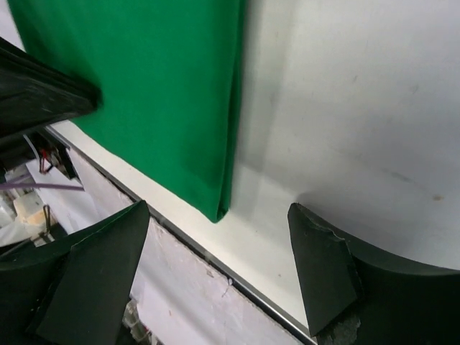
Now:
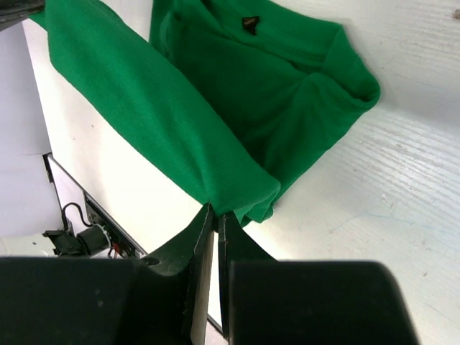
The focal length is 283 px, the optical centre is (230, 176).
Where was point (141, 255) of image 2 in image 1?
[69, 153]
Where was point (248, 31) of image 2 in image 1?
out of view
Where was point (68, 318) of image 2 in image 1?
on the gripper
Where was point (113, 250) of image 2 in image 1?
[48, 163]
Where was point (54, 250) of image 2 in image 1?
out of view
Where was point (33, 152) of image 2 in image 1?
out of view
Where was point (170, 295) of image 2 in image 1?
on the gripper
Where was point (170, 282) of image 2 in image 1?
on the gripper
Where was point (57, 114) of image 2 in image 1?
out of view
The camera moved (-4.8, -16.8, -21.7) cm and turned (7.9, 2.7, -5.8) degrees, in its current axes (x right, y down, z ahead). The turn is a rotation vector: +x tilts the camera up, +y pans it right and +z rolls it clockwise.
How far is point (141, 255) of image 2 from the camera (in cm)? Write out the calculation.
Same point in image 1: (69, 153)
Lens distortion: small
With the camera's turn undone = (69, 153) rotated by (-7.9, -2.7, 5.8) degrees = (53, 175)
Disparity in x = 53 - 141 = -88 px
Pixels from centre = 53 - 230 = -177 px
Depth = (focal length · move right - pixels from centre · move ahead) / disparity = (283 · (-4.8) - (-177) · (-21.7)) / (-88) = (-1358.4 - 3840.9) / (-88) = -5199.3 / (-88) = 59.1 cm
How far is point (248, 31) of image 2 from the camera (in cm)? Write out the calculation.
Same point in image 1: out of view, so can't triangulate
Estimated depth ≈ 24.0 cm
